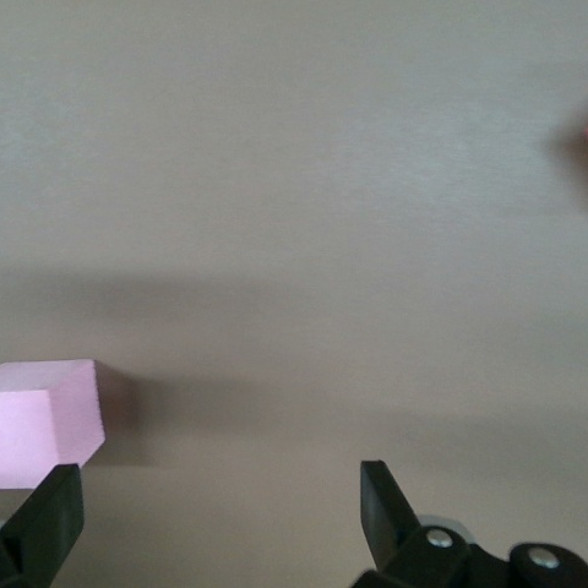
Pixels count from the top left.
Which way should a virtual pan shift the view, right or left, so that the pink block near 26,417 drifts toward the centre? Left.
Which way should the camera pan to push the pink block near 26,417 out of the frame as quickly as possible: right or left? Right.
